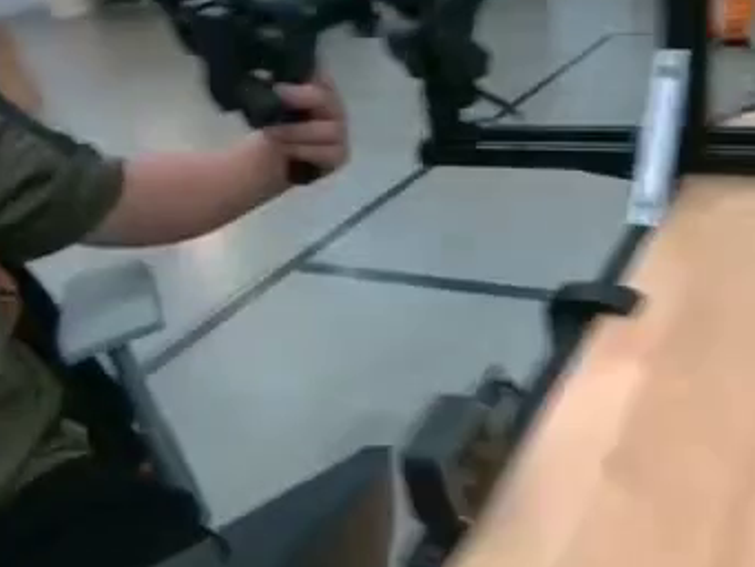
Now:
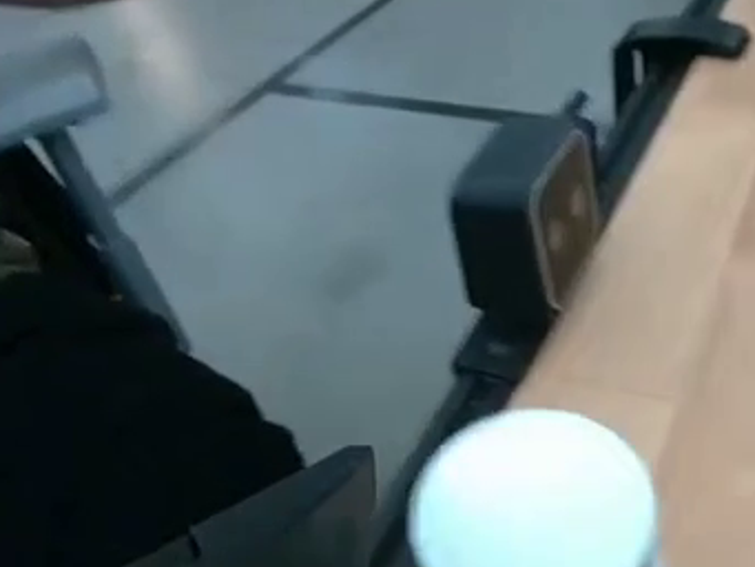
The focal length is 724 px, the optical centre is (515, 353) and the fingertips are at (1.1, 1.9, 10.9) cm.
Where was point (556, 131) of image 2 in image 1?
[468, 409]
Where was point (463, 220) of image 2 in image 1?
[408, 468]
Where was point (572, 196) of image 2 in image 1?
[480, 450]
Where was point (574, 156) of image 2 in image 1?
[481, 425]
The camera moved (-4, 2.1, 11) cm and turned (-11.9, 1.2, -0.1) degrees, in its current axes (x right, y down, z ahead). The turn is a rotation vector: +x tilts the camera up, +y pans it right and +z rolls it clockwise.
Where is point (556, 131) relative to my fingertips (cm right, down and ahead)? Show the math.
In image 1: (468, 409)
Lens distortion: small
Without the rotation = (468, 409) rotated by (11.9, -1.2, 0.1) degrees = (452, 258)
Disparity in y = 258 − 131 = 127 px
Pixels from centre = 258 − 353 = -95 px
Depth = (focal length × move down − pixels from centre × move ahead) / disparity = (724 × 2.1 − (-95) × 11) / 127 = (1520.4 − (-1045)) / 127 = 2565.4 / 127 = 20.2 cm
Right of the camera = (x − centre x) × depth / focal length = (556 − 515) × 20.2 / 724 = 1.1 cm
Down from the camera = (y − centre y) × depth / focal length = (131 − 353) × 20.2 / 724 = -6.2 cm
From the fingertips = (right, down, depth) − fingertips = (1.1, -6.2, 20.2) − (1.1, 1.9, 10.9) = (0.0, -8.1, 9.3) cm
Is that point where the fingertips would close? no
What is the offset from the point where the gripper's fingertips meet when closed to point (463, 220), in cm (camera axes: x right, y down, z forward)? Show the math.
In image 1: (408, 468)
Lens distortion: small
Without the rotation = (408, 468) rotated by (11.9, -1.2, 0.1) degrees = (394, 317)
Disparity in y = 317 − 220 = 97 px
Pixels from centre = 317 − 353 = -36 px
Depth = (focal length × move down − pixels from centre × move ahead) / disparity = (724 × 2.1 − (-36) × 11) / 97 = (1520.4 − (-396)) / 97 = 1916.4 / 97 = 19.8 cm
Right of the camera = (x − centre x) × depth / focal length = (463 − 515) × 19.8 / 724 = -1.4 cm
Down from the camera = (y − centre y) × depth / focal length = (220 − 353) × 19.8 / 724 = -3.6 cm
From the fingertips = (right, down, depth) − fingertips = (-1.4, -3.6, 19.8) − (1.1, 1.9, 10.9) = (-2.5, -5.5, 8.9) cm
Is that point where the fingertips would close? no
